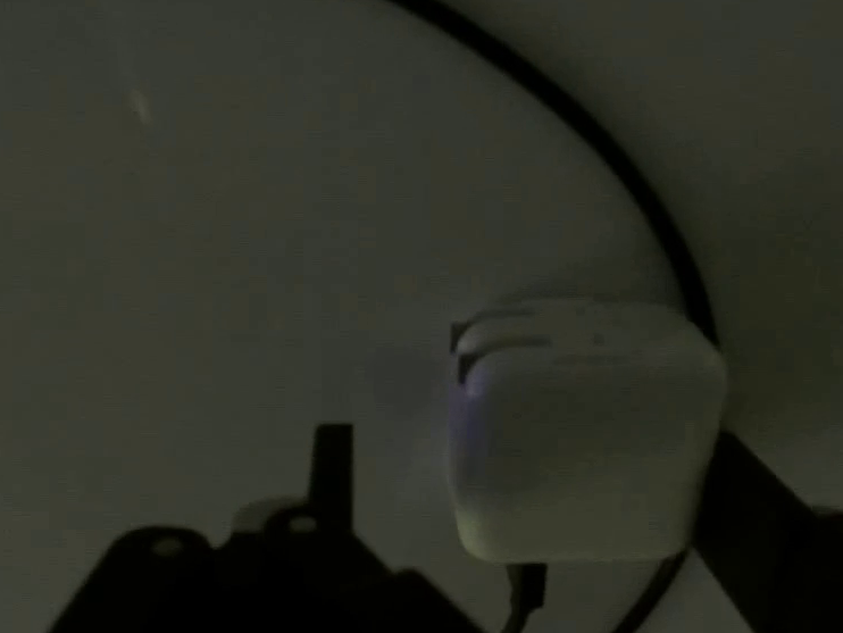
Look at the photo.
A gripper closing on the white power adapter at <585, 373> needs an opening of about 4.8 cm.
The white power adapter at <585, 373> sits 14.2 cm from the camera.
